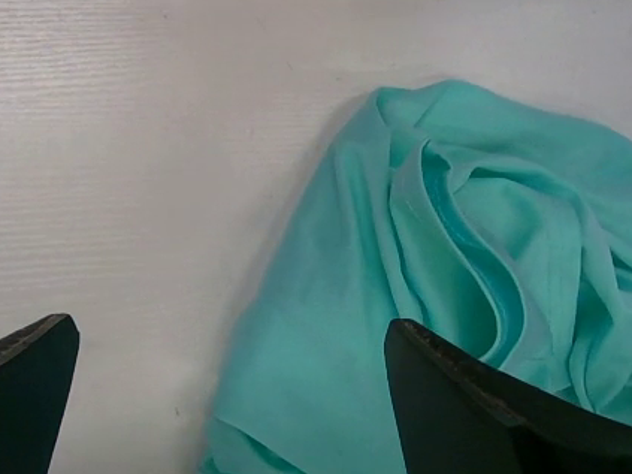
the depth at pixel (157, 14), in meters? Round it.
The depth is 0.29 meters.
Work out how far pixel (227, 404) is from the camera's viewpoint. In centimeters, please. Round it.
It's 27 centimeters away.
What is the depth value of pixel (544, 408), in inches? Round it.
I'd say 3 inches.
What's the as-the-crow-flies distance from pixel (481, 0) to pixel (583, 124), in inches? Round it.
Close to 4 inches.
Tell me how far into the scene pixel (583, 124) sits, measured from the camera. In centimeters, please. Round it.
Its depth is about 36 centimeters.
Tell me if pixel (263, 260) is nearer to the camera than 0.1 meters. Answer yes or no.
No
